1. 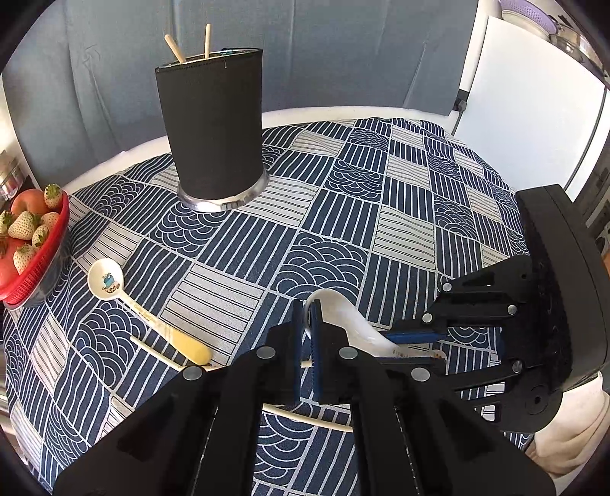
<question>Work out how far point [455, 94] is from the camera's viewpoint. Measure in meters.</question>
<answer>Approx. 0.533 meters.</answer>
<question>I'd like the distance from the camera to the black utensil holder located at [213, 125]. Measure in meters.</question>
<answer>Approx. 0.176 meters.</answer>
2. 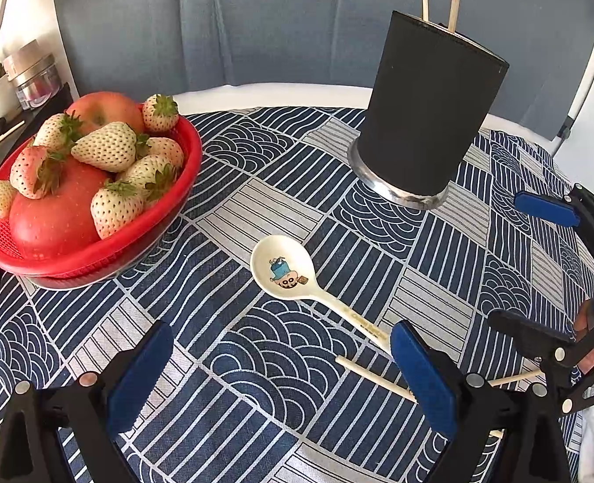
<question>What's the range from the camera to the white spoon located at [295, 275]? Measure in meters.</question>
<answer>Approx. 0.184 meters.</answer>
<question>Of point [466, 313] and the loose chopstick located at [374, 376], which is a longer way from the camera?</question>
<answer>Point [466, 313].</answer>
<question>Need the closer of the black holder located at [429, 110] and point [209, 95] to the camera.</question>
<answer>The black holder located at [429, 110].</answer>
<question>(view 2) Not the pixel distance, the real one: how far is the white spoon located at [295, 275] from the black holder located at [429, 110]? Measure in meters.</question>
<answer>Approx. 0.160 meters.</answer>
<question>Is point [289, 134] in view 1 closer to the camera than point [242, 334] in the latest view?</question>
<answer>No.</answer>
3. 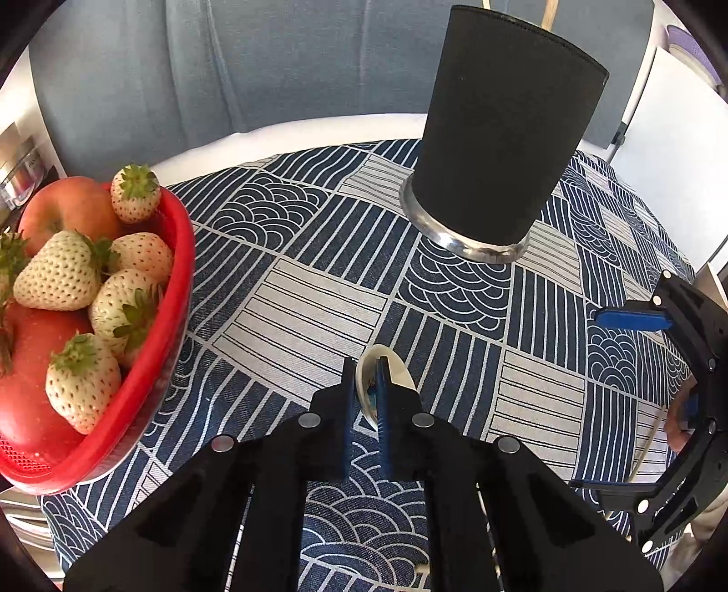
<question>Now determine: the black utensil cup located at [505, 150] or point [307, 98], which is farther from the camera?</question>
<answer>Point [307, 98].</answer>
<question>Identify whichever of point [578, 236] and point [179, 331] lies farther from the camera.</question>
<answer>Point [578, 236].</answer>
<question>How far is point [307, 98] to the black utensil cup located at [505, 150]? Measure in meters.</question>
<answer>Approx. 0.242 meters.</answer>
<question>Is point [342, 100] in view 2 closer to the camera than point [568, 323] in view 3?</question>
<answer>No.</answer>
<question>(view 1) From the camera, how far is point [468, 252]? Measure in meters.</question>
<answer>Approx. 0.239 meters.</answer>
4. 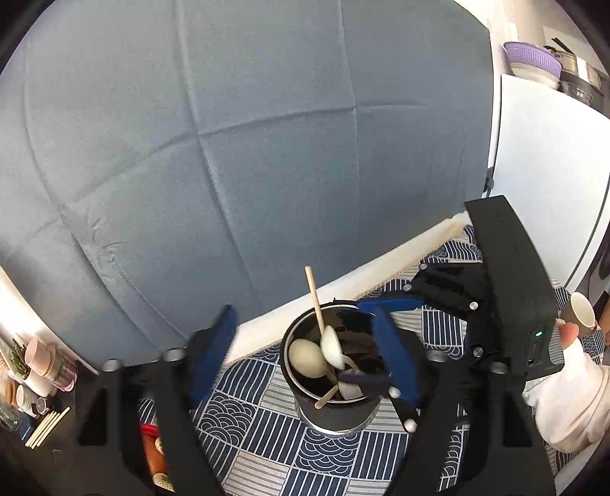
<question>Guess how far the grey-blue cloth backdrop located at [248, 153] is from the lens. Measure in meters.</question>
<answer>Approx. 0.248 meters.</answer>
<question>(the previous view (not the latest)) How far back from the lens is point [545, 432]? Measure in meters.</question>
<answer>Approx. 0.123 meters.</answer>
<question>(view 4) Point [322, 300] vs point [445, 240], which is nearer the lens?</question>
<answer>Point [322, 300].</answer>
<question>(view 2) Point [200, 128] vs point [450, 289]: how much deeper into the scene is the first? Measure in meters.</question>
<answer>Approx. 0.079 meters.</answer>
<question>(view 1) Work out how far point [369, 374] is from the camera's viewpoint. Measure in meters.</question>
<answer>Approx. 0.067 meters.</answer>
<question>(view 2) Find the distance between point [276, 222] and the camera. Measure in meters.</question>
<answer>Approx. 0.211 meters.</answer>
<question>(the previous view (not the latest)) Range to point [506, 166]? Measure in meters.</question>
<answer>Approx. 0.134 meters.</answer>
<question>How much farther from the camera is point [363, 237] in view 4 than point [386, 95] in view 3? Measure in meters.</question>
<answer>0.140 meters.</answer>
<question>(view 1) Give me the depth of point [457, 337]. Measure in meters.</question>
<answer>Approx. 0.173 meters.</answer>
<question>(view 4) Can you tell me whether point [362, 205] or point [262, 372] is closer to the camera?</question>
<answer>Point [262, 372].</answer>
